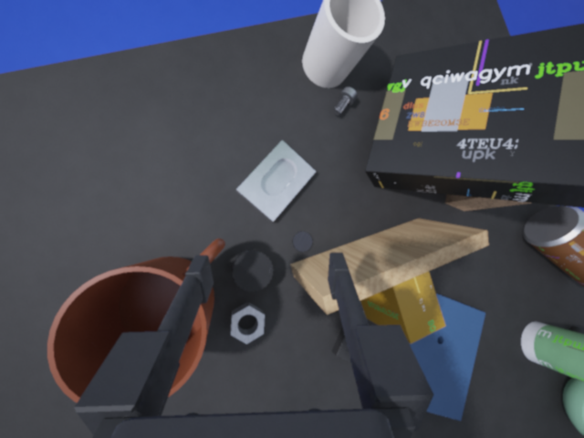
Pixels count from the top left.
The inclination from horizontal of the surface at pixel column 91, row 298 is 90°.
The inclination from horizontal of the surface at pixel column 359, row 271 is 77°.
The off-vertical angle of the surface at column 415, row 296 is 90°.
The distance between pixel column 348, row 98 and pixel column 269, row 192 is 15 cm.
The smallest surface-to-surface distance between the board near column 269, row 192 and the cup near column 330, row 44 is 9 cm.
